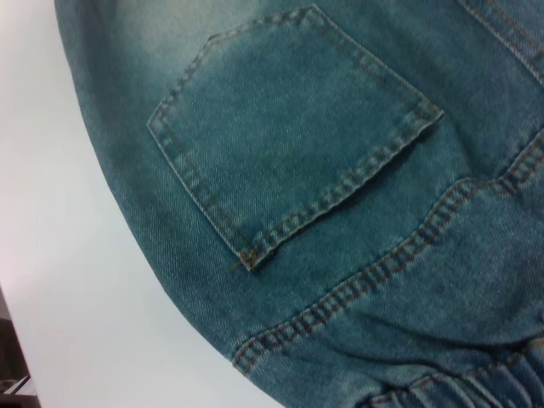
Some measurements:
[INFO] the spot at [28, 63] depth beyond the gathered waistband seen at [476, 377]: 6 in
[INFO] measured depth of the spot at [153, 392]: 9 in
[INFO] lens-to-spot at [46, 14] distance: 14 in
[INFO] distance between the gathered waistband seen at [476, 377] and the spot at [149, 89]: 9 in
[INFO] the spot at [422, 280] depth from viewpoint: 9 in
